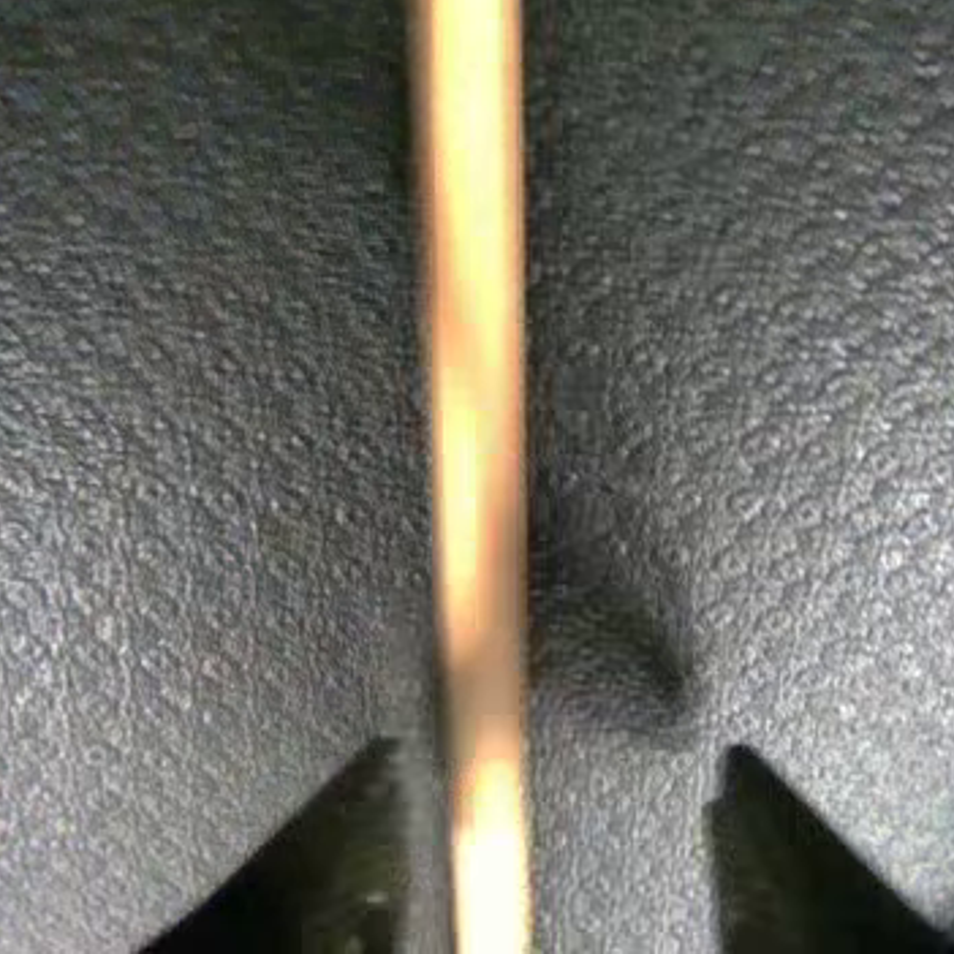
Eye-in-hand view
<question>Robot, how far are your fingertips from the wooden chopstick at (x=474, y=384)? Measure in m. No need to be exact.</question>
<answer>0.04 meters</answer>
